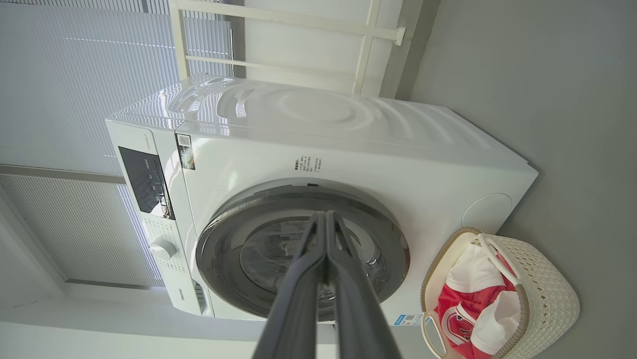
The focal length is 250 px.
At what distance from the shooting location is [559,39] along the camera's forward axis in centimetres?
46.6

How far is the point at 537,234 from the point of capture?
49.1 centimetres

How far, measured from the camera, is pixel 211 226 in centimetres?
47.7

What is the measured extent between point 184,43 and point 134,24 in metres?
0.399

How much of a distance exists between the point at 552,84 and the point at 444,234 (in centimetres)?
38.1

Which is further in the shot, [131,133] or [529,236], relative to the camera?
[529,236]

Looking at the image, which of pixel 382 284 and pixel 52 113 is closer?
pixel 382 284

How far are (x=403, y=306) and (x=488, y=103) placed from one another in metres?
0.628

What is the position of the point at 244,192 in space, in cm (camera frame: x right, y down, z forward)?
(-14.1, -1.4, 47.4)

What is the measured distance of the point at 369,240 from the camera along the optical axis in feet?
1.825

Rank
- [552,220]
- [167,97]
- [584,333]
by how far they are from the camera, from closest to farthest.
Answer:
1. [584,333]
2. [552,220]
3. [167,97]

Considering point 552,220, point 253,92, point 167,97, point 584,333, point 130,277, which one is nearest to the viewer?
point 584,333

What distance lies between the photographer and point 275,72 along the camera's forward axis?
1.324 meters

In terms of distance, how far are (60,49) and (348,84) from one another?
159.5 cm

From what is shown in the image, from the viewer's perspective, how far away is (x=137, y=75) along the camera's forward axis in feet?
4.426

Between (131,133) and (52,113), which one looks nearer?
(131,133)

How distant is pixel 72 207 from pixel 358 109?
226.1cm

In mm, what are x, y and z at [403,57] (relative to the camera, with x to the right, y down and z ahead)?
(389, -634, 1084)

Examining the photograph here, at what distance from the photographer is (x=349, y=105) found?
2.301 feet

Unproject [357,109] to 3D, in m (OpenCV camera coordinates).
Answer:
(0.110, -0.246, 0.675)

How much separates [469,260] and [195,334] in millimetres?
2253

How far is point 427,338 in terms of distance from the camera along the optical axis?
0.581m

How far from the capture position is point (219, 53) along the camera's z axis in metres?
1.252
